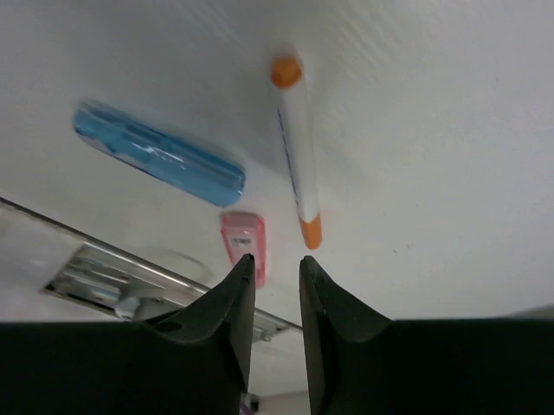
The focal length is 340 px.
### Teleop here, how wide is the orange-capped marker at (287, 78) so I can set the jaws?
My estimate is 1.3 centimetres.

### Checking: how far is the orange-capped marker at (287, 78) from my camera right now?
It's roughly 13.1 centimetres from the lens.

